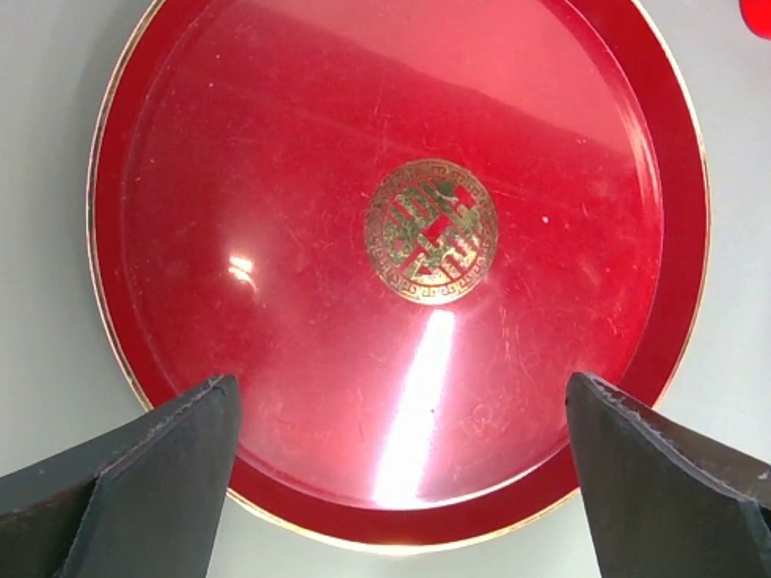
Looking at the image, is the round red plate at (203, 168) situated on the gripper's left or right? Answer in a sentence. It's left for the round red plate at (203, 168).
Looking at the image, is the gold emblem at (432, 230) situated on the gripper's left or right? Answer in a sentence. It's right for the gold emblem at (432, 230).
With 55 millimeters more along my pointing direction, would I still be short of the round red plate at (203, 168)? Answer yes or no. yes
